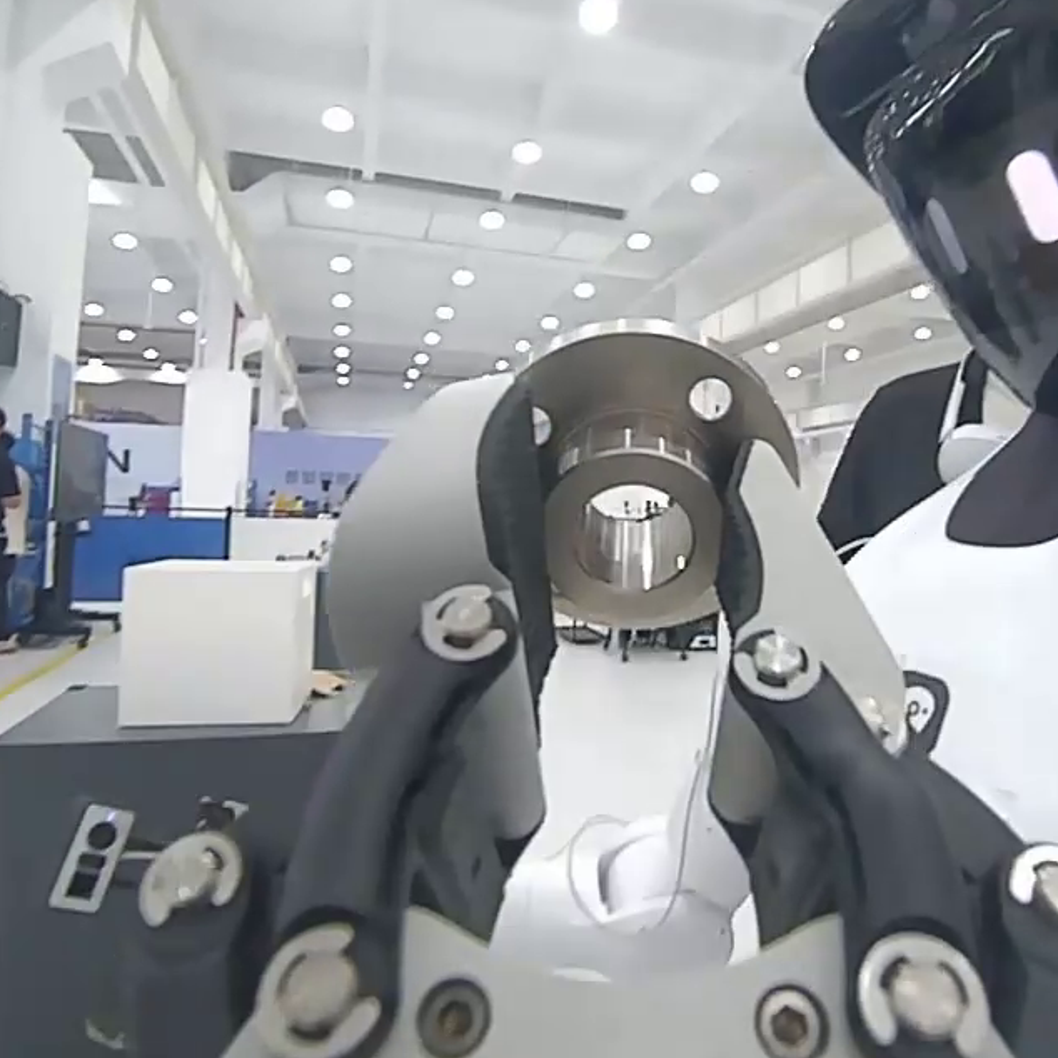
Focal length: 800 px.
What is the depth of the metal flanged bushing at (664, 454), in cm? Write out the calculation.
Actual size ~ 5.2 cm
Endpoints: (647, 321), (685, 620)
Size in the image = sqrt((685 - 647)**2 + (620 - 321)**2) = 301 px
Depth = focal length * actual size / size in the image = 800 * 5.2 / 301 = 13.8 cm
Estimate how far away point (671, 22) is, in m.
5.271
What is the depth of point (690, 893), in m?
0.623
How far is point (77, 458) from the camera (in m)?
6.069
